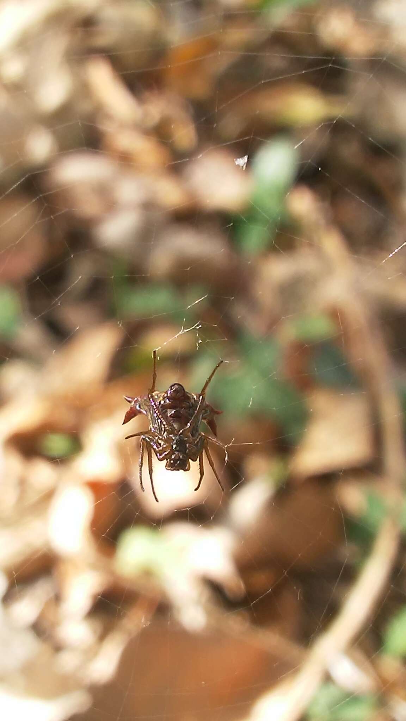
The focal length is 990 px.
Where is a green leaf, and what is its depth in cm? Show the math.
Position in the image: (267, 194)
Opposite edges: (248, 254), (284, 137)
Apparent size = sqrt((284 - 248)^2 + (254 - 137)^2) = 122 px
Real size: about 2.6 cm
Distance from the camera = focal length * real size / apparent size = 990 * 2.6 / 122 = 21.1 cm
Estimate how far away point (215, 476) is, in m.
0.196
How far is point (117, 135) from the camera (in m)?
0.224
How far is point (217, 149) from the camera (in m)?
0.219
